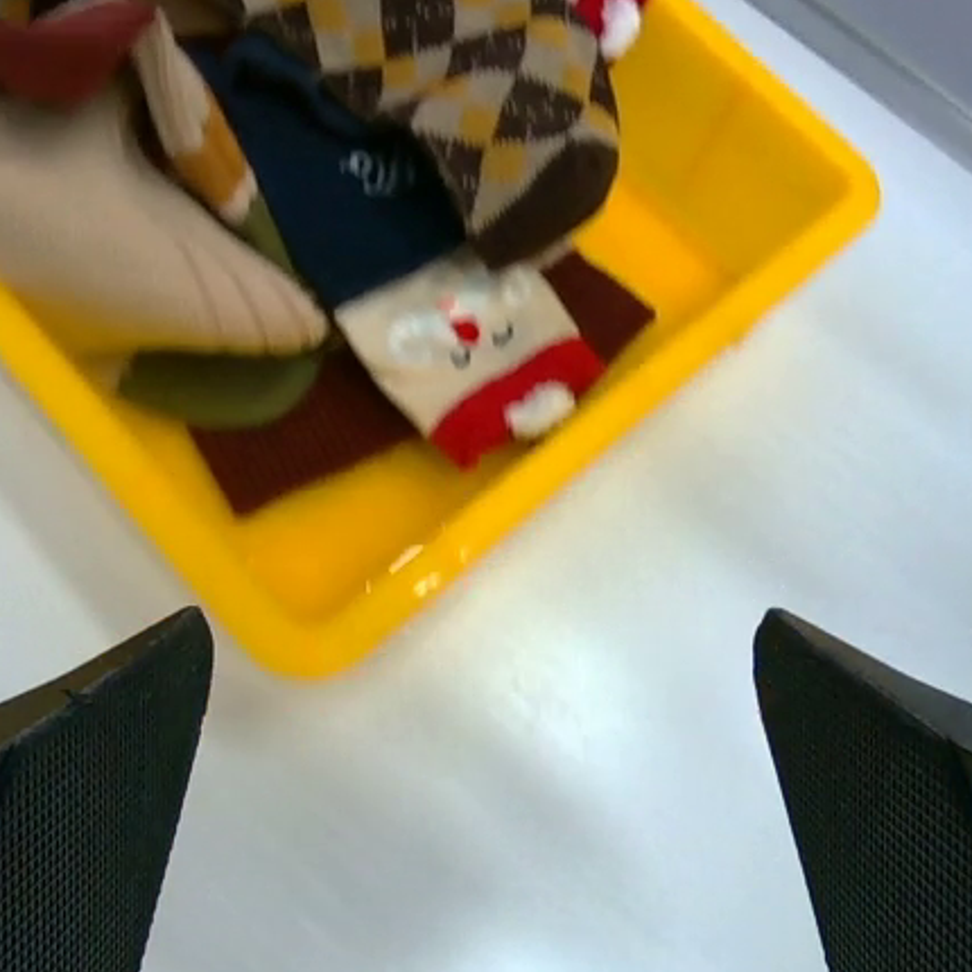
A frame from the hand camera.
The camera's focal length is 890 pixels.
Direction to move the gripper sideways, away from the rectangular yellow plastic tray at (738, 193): left.
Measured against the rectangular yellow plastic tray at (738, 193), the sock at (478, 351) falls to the left in the image.
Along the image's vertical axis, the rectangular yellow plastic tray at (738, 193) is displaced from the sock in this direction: up.
